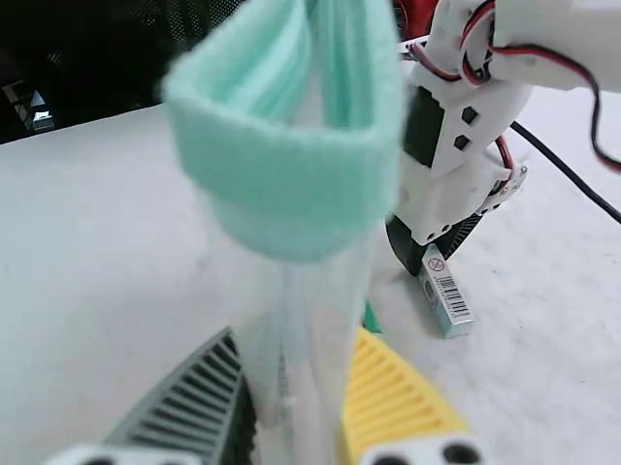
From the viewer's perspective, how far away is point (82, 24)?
1.624 ft

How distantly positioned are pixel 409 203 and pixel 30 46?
0.510 metres

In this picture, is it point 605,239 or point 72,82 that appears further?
point 72,82

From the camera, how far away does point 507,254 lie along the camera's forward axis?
0.303 m

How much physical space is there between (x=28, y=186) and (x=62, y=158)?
39 millimetres

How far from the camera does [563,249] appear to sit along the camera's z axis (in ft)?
1.000

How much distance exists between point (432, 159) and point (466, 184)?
0.024 m

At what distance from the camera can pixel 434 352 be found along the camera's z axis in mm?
253

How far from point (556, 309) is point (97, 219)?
1.073ft

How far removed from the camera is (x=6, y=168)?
383mm

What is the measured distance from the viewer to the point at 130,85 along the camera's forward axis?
0.571 meters

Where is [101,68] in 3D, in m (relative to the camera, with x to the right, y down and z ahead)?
(-0.261, -0.206, 0.548)

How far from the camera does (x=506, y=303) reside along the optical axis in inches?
10.86

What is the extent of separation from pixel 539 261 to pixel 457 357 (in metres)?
0.101

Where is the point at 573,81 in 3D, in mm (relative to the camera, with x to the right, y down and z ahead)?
(86, -50, 144)

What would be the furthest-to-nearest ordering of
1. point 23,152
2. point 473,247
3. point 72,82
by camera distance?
point 72,82
point 23,152
point 473,247

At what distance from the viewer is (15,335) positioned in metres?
0.270

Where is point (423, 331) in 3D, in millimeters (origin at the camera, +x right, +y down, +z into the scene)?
(67, 59, 262)

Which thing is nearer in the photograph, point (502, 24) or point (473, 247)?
point (502, 24)

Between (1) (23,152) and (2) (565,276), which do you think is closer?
(2) (565,276)

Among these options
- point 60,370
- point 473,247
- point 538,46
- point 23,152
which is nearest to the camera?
point 538,46

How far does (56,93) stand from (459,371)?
589 mm

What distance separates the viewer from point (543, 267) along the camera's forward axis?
294 mm
